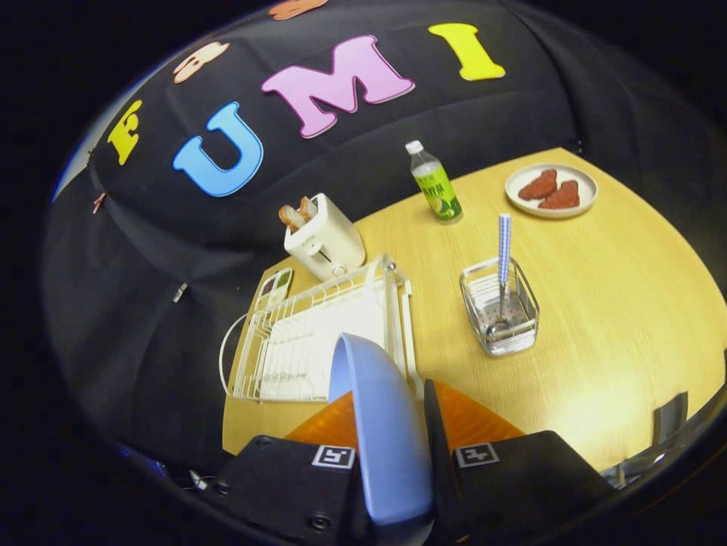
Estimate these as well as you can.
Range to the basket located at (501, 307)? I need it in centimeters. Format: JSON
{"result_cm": 29.4}
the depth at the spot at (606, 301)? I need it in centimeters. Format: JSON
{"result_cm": 20.5}
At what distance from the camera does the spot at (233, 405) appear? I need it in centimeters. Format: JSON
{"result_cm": 54.8}
